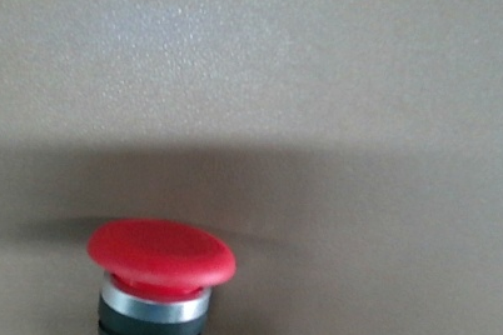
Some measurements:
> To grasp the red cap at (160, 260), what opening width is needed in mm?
36 millimetres
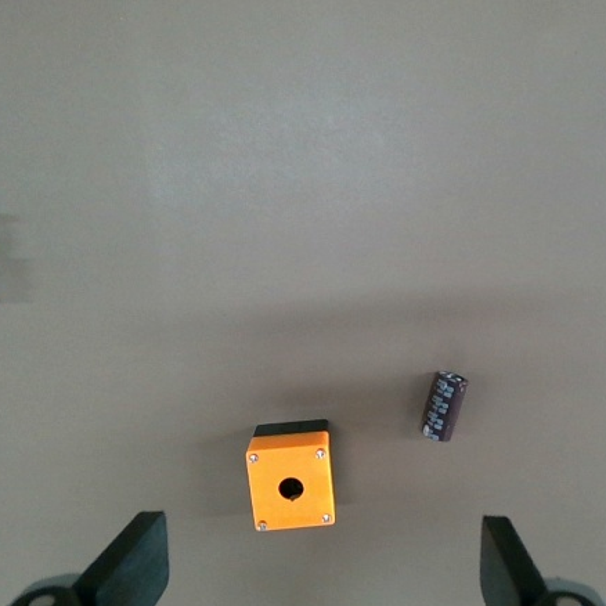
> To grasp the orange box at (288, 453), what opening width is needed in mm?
72 millimetres
